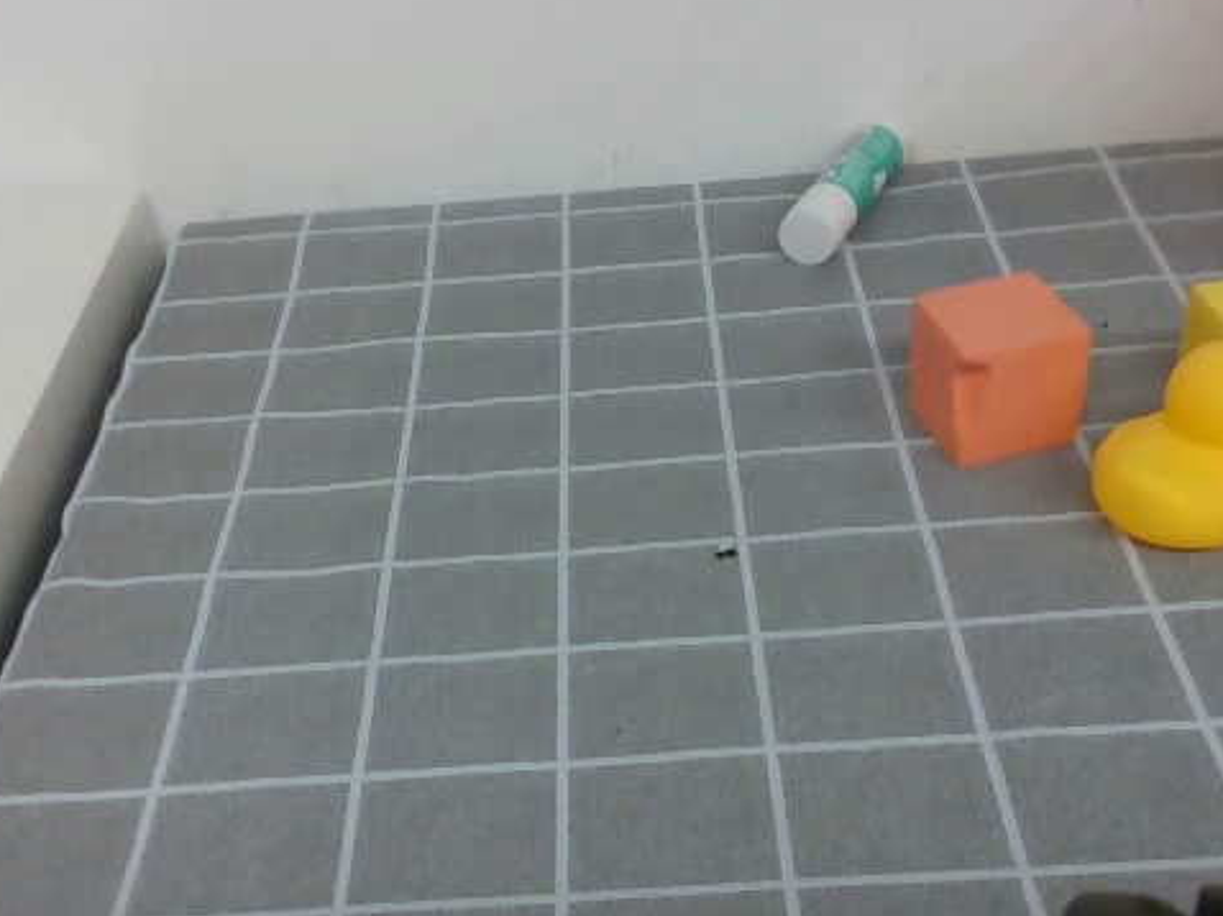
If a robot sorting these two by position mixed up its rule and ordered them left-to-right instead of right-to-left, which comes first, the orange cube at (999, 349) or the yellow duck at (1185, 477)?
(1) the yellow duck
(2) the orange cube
2
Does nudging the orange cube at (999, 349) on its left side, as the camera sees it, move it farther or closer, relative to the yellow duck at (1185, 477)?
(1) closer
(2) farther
1
